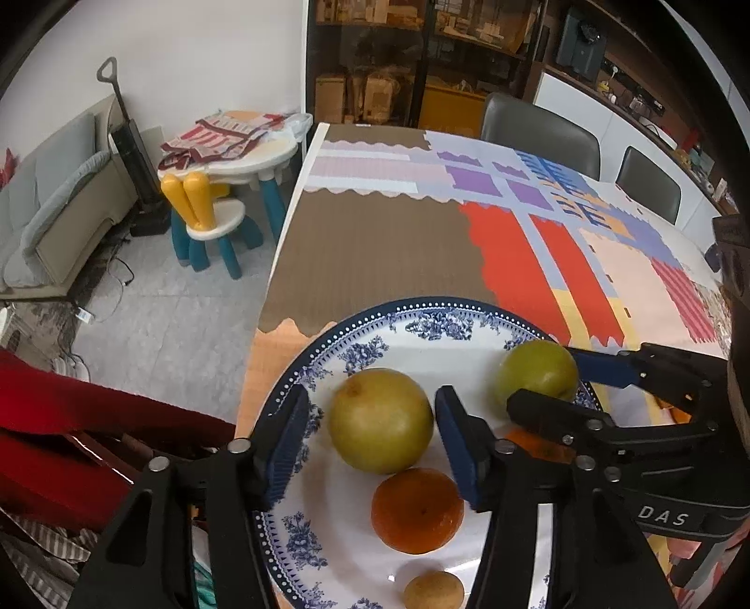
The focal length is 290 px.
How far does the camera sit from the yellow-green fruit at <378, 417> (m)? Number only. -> 0.102
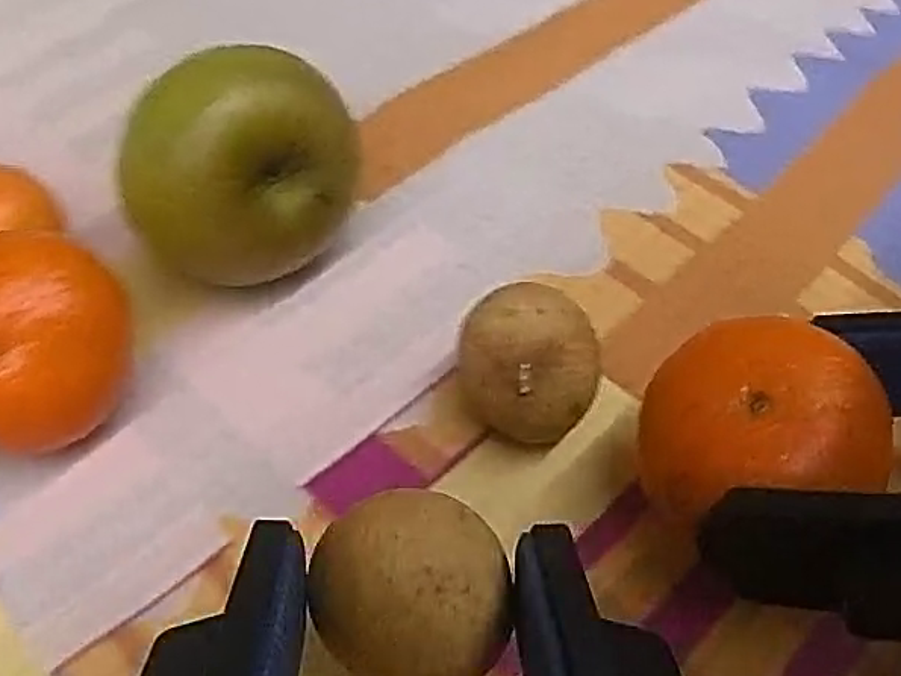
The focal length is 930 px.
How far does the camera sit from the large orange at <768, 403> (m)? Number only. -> 0.129
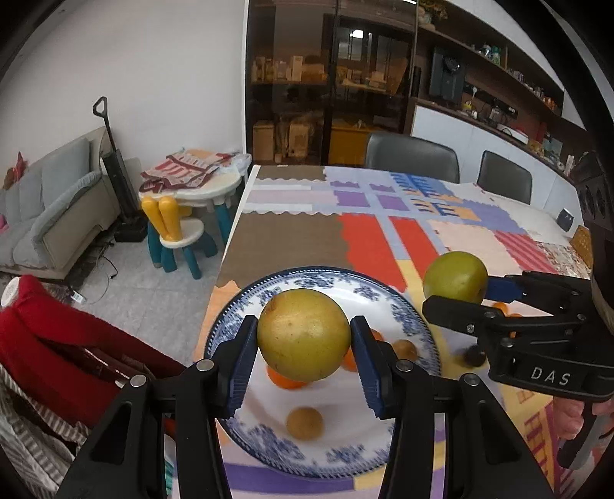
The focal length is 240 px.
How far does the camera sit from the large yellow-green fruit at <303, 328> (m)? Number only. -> 0.103
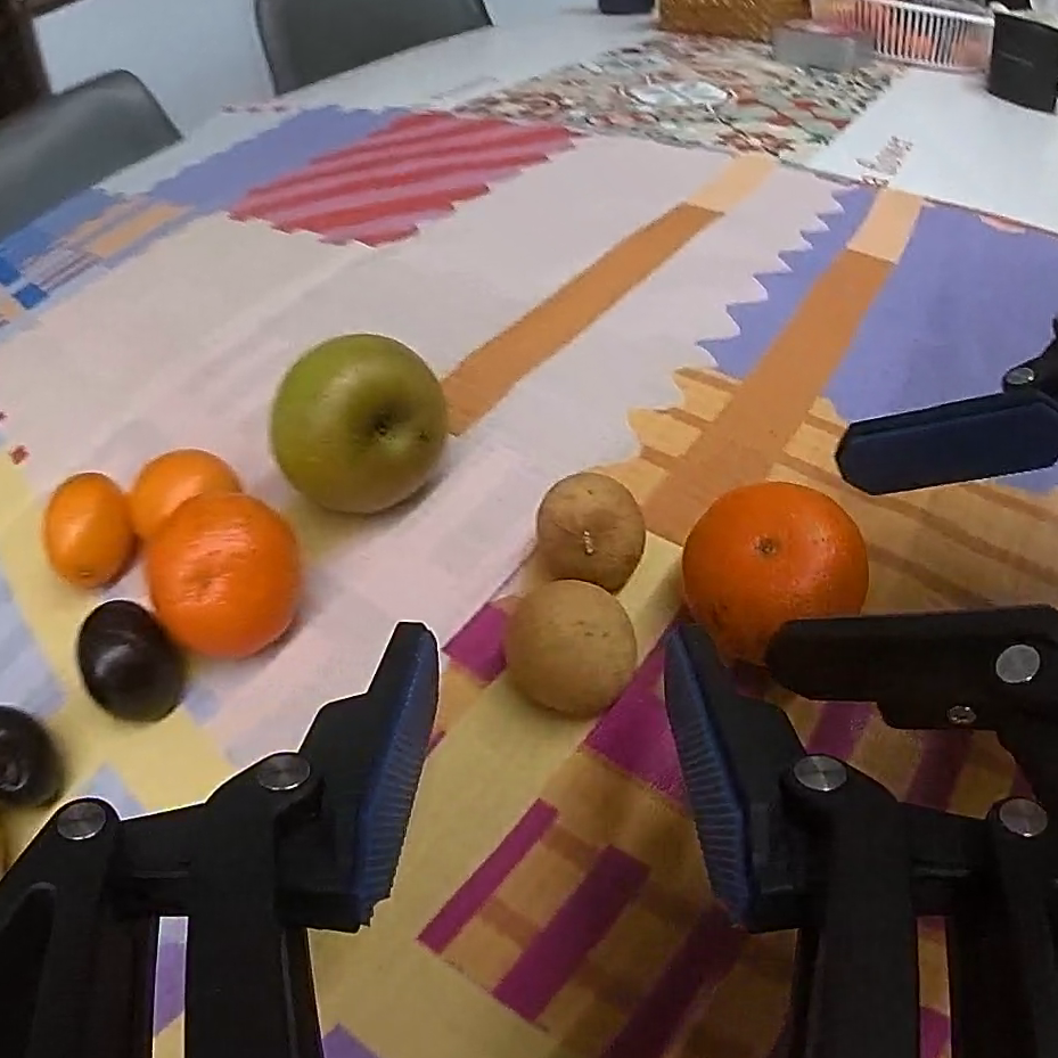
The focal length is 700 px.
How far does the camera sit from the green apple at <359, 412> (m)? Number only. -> 0.169
